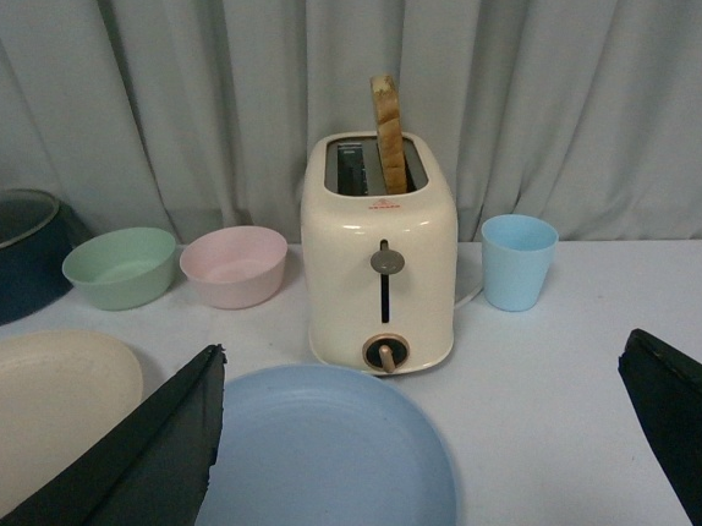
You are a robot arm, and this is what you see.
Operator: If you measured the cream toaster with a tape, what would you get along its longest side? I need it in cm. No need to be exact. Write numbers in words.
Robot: twenty centimetres
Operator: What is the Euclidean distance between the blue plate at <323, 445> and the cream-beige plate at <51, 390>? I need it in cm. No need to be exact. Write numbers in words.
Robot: twenty-five centimetres
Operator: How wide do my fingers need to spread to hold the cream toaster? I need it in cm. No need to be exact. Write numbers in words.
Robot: twelve centimetres
